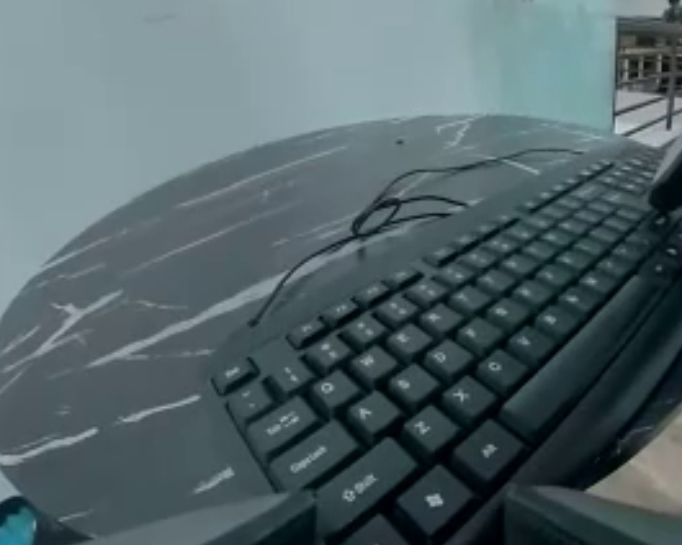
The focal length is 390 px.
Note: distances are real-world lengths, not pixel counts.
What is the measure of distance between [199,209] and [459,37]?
2.841ft

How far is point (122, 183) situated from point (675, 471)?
135.4 centimetres

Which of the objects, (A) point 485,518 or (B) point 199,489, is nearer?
(A) point 485,518

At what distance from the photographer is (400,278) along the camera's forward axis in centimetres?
15.2

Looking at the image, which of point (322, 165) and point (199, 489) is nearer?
point (199, 489)

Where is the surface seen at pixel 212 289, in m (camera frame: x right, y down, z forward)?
(-0.098, 0.012, 0.296)

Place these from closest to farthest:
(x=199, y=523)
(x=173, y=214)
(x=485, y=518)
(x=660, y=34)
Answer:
(x=199, y=523) → (x=485, y=518) → (x=173, y=214) → (x=660, y=34)

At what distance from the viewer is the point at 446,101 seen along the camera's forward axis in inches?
38.97

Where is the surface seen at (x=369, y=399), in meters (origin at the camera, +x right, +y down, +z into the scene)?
(0.008, 0.040, 0.119)

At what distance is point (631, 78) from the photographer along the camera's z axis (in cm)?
313.7

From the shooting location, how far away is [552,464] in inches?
3.77

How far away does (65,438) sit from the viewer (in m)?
0.189

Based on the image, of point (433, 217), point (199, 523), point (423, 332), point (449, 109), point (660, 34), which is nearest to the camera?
point (199, 523)

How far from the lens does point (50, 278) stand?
1.383 ft

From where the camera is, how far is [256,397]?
132 millimetres

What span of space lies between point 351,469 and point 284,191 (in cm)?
40.4

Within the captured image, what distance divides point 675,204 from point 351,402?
0.247 meters

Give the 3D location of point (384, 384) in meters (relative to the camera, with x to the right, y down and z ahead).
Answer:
(0.014, 0.037, 0.123)

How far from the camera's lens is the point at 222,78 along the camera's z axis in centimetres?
71.7

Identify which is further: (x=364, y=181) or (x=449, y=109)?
(x=449, y=109)

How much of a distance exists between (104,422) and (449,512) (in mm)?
191

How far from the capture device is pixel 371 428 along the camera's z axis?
112 millimetres

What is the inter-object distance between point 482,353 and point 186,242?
1.140 feet
